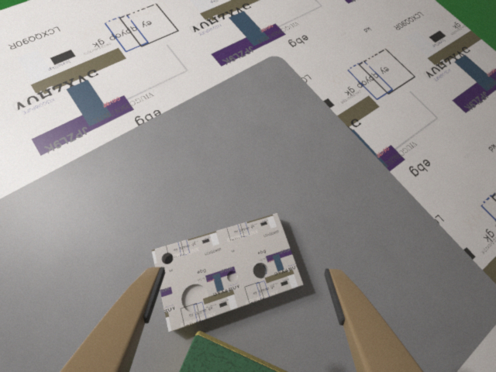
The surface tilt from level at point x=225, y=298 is 0 deg.
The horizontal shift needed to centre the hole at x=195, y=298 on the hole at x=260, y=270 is 68 mm.
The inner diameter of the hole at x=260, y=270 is 15 mm.
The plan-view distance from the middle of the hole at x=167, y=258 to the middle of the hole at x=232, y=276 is 67 mm.
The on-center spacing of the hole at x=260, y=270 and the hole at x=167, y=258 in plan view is 93 mm.
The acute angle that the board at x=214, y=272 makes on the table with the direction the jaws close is 18 deg.
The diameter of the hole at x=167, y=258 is 11 mm.
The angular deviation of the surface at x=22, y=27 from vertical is 90 deg.
